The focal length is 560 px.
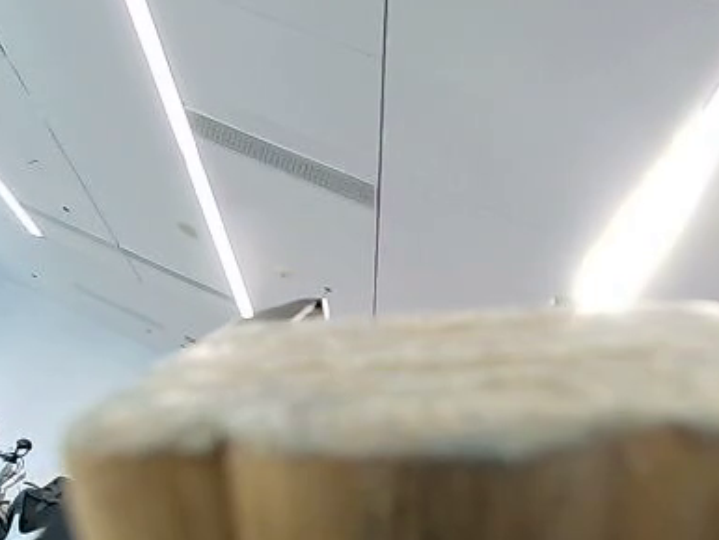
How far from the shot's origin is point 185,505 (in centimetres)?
5.4

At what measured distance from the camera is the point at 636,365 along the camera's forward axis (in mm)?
56

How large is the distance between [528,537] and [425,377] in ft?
0.058

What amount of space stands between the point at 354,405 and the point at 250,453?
10 mm

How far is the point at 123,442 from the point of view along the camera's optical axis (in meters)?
0.055

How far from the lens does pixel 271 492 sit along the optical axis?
5.2 cm

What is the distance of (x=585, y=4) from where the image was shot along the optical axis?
4.333 ft

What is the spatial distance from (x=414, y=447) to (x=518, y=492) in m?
0.010

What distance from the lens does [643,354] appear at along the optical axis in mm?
58

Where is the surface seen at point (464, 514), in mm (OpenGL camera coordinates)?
(9, -22, -50)

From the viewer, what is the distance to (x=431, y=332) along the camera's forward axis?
70 mm

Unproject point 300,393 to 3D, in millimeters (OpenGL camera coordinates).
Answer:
(-6, -12, -57)

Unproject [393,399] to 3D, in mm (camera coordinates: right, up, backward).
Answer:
(3, -12, -54)

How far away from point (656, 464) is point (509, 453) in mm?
13

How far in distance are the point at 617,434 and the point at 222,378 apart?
0.132ft

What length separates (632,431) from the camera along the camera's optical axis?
49 millimetres

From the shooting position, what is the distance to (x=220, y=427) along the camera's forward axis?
0.054m
